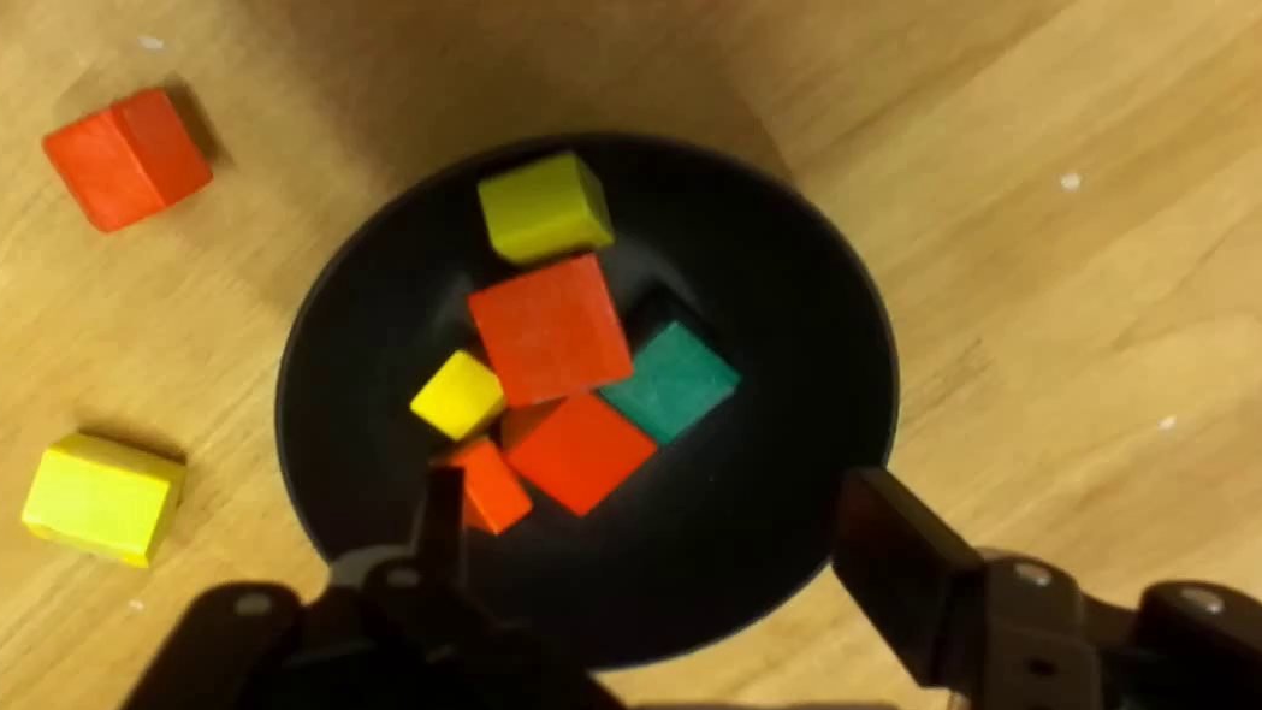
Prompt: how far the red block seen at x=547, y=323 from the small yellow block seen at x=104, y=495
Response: Best guess: 0.157 m.

